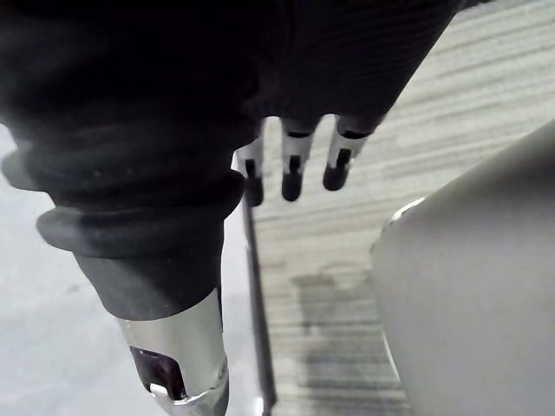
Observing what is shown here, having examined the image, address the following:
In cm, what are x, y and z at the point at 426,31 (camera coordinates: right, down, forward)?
(4.3, -5.1, 7.0)

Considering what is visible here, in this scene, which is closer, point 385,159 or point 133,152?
point 133,152

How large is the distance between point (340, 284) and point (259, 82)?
0.554 m

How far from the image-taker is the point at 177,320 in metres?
0.073

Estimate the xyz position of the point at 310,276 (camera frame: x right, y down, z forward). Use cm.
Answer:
(9.1, 13.7, 59.3)

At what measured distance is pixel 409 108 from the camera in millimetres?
571

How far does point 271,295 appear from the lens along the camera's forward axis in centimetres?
61.9

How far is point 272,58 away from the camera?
0.063 m

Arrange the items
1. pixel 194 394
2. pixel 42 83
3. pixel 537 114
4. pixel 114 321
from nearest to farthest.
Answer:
pixel 42 83, pixel 194 394, pixel 114 321, pixel 537 114

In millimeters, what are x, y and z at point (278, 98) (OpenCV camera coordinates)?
(3, -38, 83)

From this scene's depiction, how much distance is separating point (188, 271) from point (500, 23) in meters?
0.803

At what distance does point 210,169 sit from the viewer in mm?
62

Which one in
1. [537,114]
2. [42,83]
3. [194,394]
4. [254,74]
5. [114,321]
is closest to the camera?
[42,83]

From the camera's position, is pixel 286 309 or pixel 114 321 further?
pixel 286 309

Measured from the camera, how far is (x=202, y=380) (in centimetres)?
9.5

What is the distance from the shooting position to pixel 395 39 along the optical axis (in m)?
0.069

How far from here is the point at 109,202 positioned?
53mm

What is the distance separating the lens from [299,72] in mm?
74

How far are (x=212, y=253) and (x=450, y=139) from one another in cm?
62.4

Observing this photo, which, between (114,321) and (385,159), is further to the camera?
(385,159)

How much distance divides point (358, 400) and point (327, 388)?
6.3cm

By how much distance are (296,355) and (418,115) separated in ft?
1.934

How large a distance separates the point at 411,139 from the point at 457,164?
101mm
